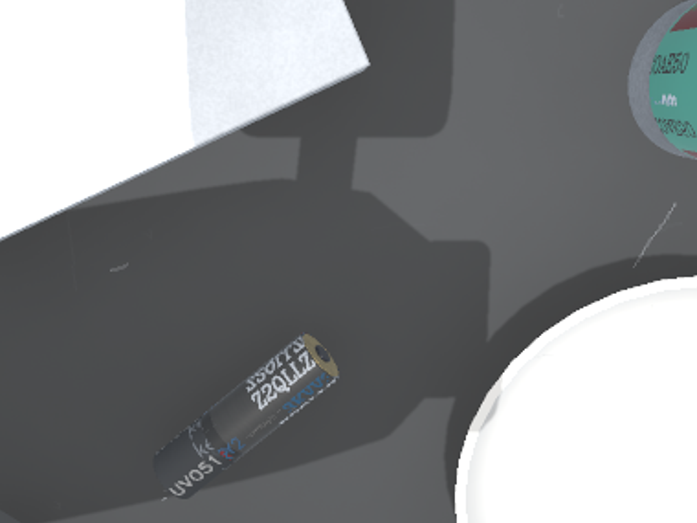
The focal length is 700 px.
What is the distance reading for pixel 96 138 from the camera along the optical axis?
142 mm

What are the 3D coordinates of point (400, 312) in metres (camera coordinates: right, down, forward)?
(0.016, 0.016, 0.223)

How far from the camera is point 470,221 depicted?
21.6 cm

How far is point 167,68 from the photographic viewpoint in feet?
0.454

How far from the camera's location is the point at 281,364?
8.34 inches

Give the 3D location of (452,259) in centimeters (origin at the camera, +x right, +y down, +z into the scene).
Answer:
(3.2, -0.1, 21.9)

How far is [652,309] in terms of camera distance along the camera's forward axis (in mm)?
208

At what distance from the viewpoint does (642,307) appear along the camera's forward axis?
0.678ft

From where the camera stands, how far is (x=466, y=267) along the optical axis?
0.220 m

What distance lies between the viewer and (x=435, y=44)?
20.4 centimetres

